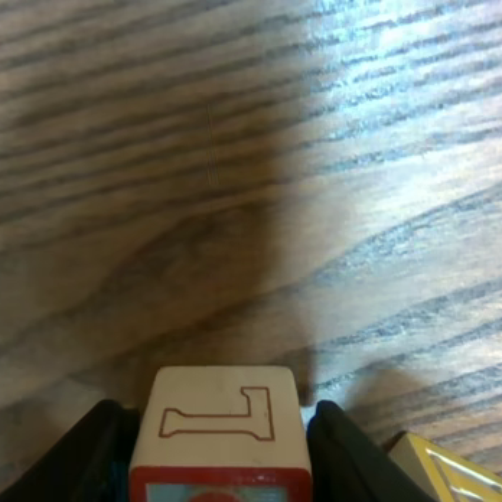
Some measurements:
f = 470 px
If the box drawn around the yellow-faced cube at pixel (476, 495) is expanded until it covers the reddish drawing at pixel (253, 423) too, which vertical edge of the box stays where it was, the left or right one?
Answer:
Right.
Would it be wrong to say the yellow-faced cube at pixel (476, 495) is in the left half of the picture?
Answer:
Yes.
